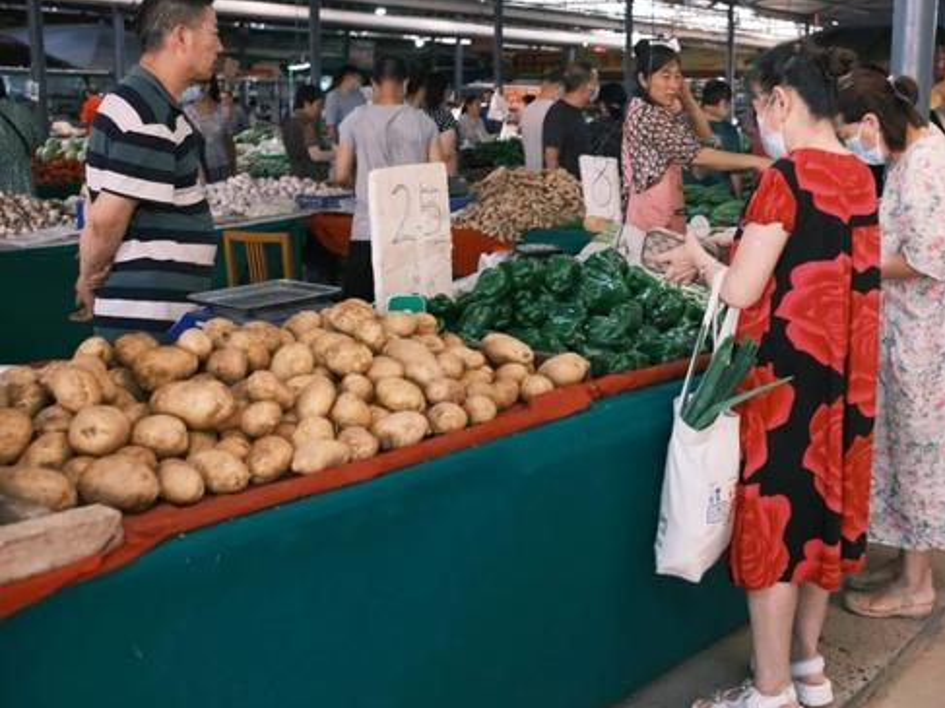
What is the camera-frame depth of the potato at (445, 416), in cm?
230.1
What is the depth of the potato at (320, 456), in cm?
204.7
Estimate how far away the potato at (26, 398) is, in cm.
208.0
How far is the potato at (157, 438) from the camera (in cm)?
197.8
